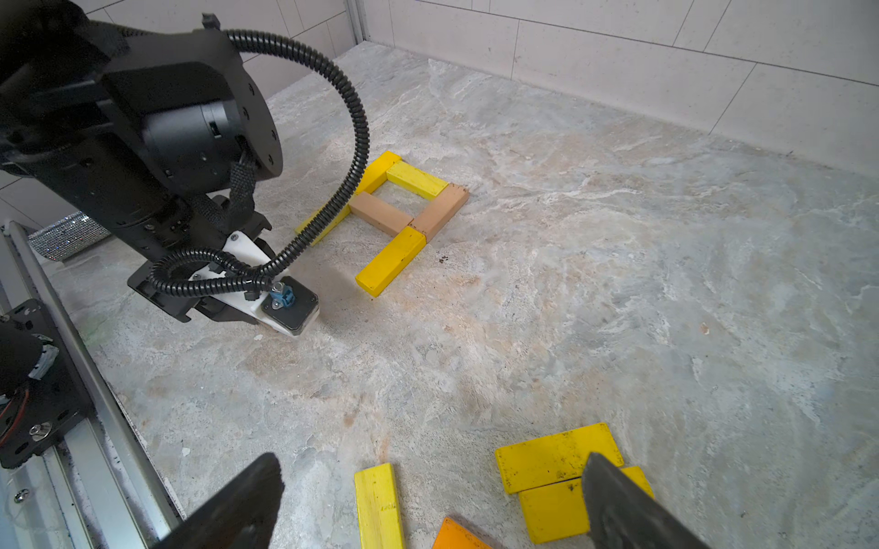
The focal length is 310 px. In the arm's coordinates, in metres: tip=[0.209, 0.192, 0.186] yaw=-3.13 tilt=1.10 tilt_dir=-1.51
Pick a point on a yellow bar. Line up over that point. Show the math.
Yellow bar: pixel (373, 481)
Spot straight below the gripper: (447, 506)
Offset right in the picture ~ -0.057 m
Offset up in the picture ~ 0.015 m
Picture right, in the arm's axes = (cos(yaw), sin(yaw)) = (cos(-3.13), sin(-3.13)) = (-1.000, -0.012)
Picture up, in the arm's axes = (-sin(yaw), cos(yaw)) = (0.012, -1.000)
Move = offset right * picture right + offset up * picture up = -0.057 * (-1.000, -0.012) + 0.015 * (0.012, -1.000) = (0.057, -0.014) m
Target = tip + move = (0.209, 0.192) + (0.057, -0.014) = (0.266, 0.178) m
Distance to move = sqrt(0.057**2 + (-0.014)**2) = 0.059 m
Lined up to begin with (within 0.02 m)? 0.059 >= 0.02, so no
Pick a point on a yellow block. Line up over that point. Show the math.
Yellow block: pixel (547, 460)
Spot straight below the gripper: (447, 506)
Offset right in the picture ~ 0.077 m
Offset up in the picture ~ 0.027 m
Picture right, in the arm's axes = (cos(yaw), sin(yaw)) = (cos(-3.13), sin(-3.13)) = (-1.000, -0.012)
Picture up, in the arm's axes = (-sin(yaw), cos(yaw)) = (0.012, -1.000)
Move = offset right * picture right + offset up * picture up = 0.077 * (-1.000, -0.012) + 0.027 * (0.012, -1.000) = (-0.077, -0.028) m
Target = tip + move = (0.209, 0.192) + (-0.077, -0.028) = (0.132, 0.164) m
Distance to move = sqrt((-0.077)**2 + (-0.028)**2) = 0.082 m
Lined up to begin with (within 0.02 m)? 0.082 >= 0.02, so no
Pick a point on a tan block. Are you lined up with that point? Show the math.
Tan block: pixel (444, 207)
Spot straight below the gripper: (447, 506)
Offset right in the picture ~ 0.006 m
Offset up in the picture ~ 0.296 m
Picture right, in the arm's axes = (cos(yaw), sin(yaw)) = (cos(-3.13), sin(-3.13)) = (-1.000, -0.012)
Picture up, in the arm's axes = (-sin(yaw), cos(yaw)) = (0.012, -1.000)
Move = offset right * picture right + offset up * picture up = 0.006 * (-1.000, -0.012) + 0.296 * (0.012, -1.000) = (-0.002, -0.296) m
Target = tip + move = (0.209, 0.192) + (-0.002, -0.296) = (0.207, -0.104) m
Distance to move = sqrt((-0.002)**2 + (-0.296)**2) = 0.296 m
Lined up (within 0.02 m)? 0.296 >= 0.02, so no
